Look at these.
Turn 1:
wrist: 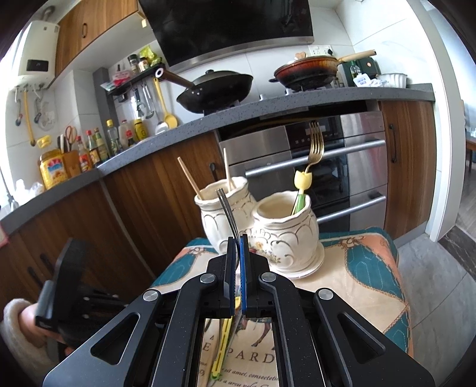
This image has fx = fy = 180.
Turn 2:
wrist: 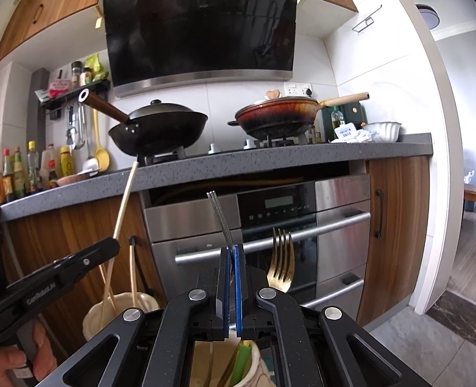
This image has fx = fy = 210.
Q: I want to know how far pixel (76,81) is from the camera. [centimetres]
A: Approx. 68.0 centimetres.
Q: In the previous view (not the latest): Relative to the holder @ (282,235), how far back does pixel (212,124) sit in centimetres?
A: Approx. 25.2 centimetres.
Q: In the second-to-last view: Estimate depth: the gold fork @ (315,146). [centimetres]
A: Approx. 24.2 centimetres.
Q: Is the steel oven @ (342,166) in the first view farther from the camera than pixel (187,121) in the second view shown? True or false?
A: False.
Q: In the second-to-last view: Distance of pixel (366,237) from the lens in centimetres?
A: Approx. 26.6 centimetres.
